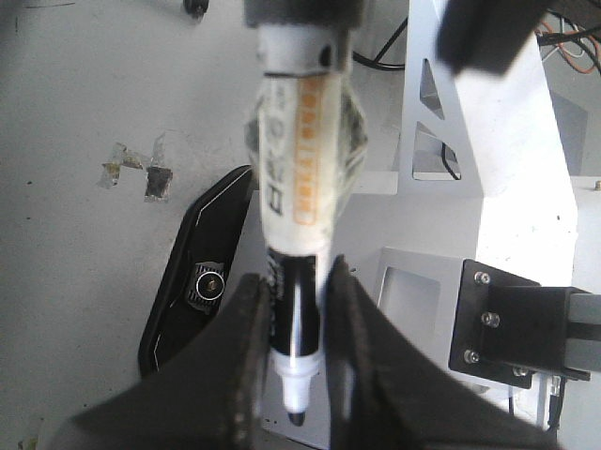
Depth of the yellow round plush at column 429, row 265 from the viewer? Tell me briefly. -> I can't spot any yellow round plush.
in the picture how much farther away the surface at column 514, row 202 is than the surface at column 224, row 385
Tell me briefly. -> 15.0 inches behind.
